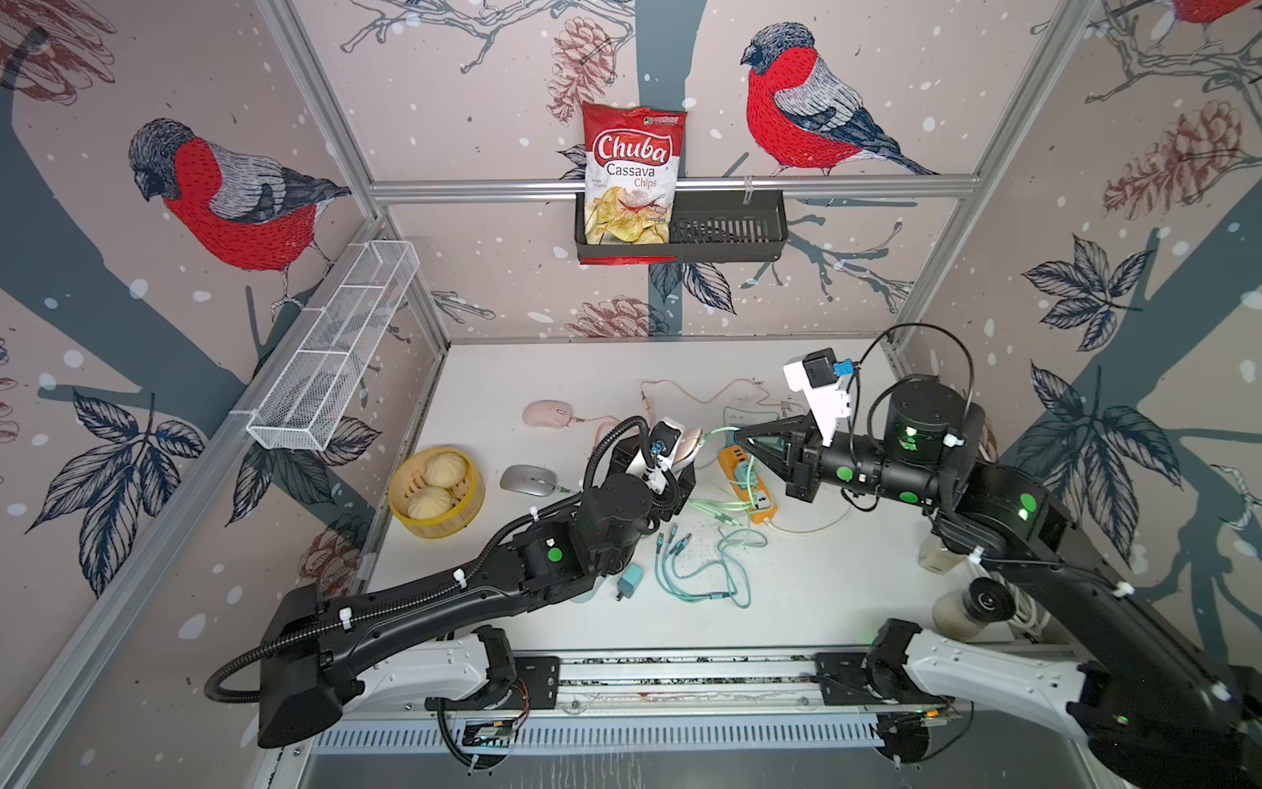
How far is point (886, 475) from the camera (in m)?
0.46
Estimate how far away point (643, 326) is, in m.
1.25
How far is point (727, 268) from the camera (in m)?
1.14
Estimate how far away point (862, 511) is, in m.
0.53
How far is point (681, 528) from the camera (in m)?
0.92
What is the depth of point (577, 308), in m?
1.22
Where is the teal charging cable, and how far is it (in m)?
(712, 581), 0.851 m
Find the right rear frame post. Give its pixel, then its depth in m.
(919, 290), 1.143 m
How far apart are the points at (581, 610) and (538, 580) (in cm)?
38.7
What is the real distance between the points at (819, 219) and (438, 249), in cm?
85.3
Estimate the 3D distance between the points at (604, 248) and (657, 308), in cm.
33.7
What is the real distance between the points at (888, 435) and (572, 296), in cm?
89.3
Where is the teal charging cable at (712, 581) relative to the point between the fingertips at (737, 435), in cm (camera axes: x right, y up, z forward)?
1.3, -29.4, 29.3
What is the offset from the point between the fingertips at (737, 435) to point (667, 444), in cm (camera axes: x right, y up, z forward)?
-8.1, -1.1, 0.1
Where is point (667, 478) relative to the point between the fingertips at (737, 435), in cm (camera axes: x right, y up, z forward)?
-8.2, -4.9, -0.3
